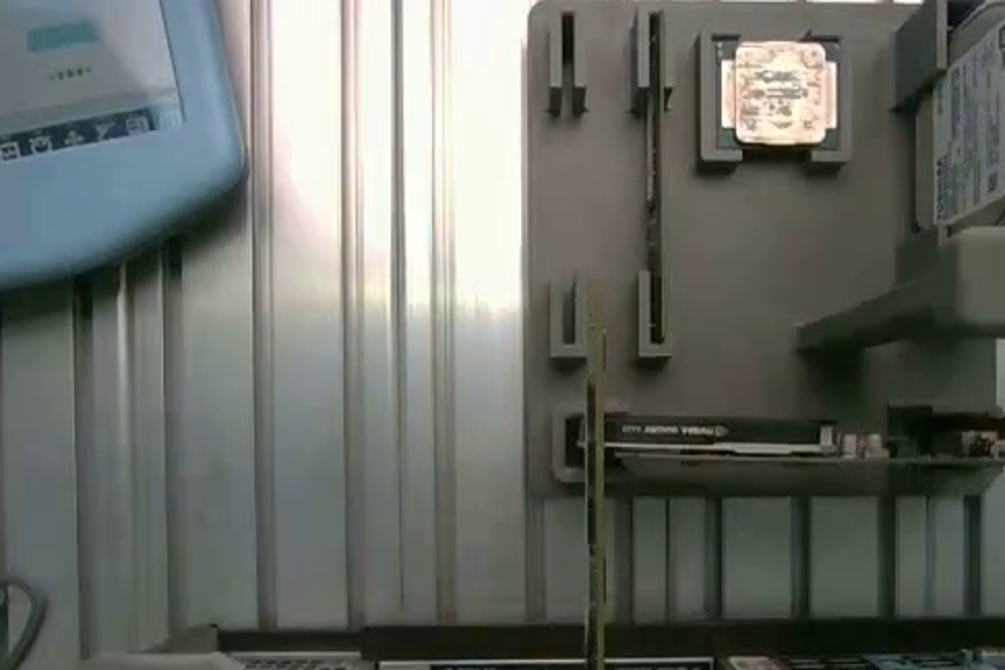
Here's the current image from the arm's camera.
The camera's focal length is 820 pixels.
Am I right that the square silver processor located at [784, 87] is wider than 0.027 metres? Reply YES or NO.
YES
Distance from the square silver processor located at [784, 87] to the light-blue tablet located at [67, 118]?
0.291 metres
